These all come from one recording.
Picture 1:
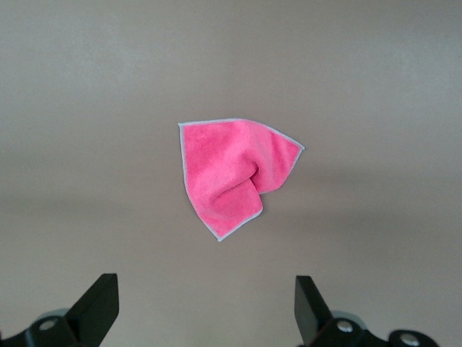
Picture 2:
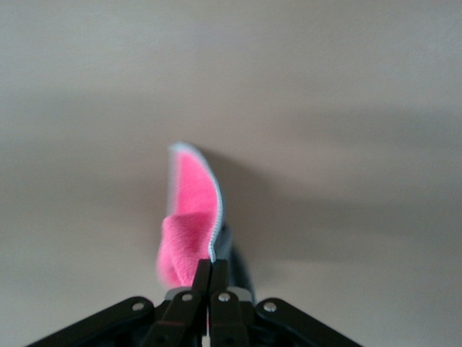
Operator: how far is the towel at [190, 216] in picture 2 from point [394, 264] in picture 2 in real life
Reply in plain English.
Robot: Somewhere around 21.8 cm.
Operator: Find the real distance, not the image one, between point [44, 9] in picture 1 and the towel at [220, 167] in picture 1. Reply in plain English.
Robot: Looks like 38.7 cm.
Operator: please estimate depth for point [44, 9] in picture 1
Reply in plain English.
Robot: The depth is 48.3 cm.
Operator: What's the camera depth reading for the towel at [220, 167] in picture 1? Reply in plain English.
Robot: That's 52.8 cm.
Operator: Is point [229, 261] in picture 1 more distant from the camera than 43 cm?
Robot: Yes.
